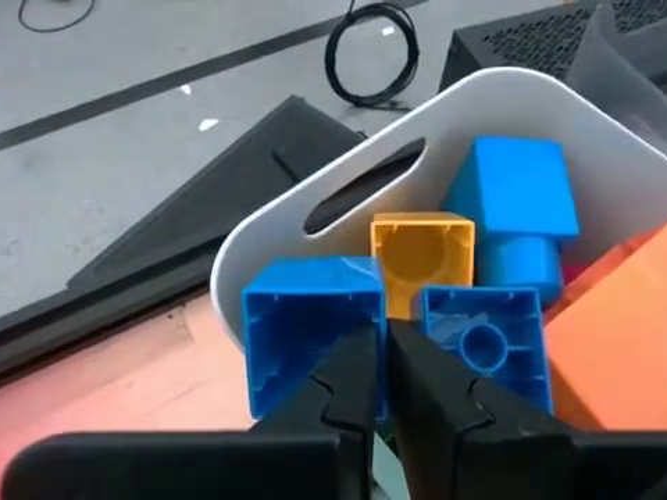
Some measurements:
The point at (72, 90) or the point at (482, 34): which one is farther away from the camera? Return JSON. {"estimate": "point at (72, 90)"}
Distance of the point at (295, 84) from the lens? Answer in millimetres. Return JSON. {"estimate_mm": 1445}
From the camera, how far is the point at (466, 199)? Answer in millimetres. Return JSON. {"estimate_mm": 162}
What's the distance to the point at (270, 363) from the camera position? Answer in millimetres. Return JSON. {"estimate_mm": 109}
